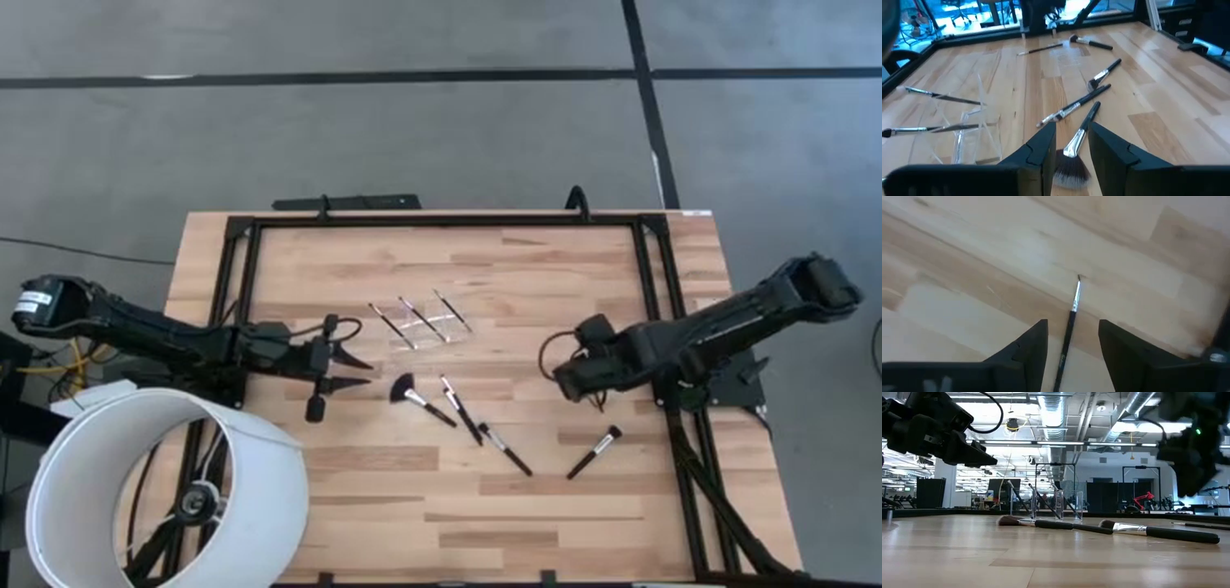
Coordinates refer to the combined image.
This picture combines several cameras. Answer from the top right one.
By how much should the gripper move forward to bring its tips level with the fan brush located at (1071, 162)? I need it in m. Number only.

0.085

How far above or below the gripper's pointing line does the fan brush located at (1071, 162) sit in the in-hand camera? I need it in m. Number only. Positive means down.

0.096

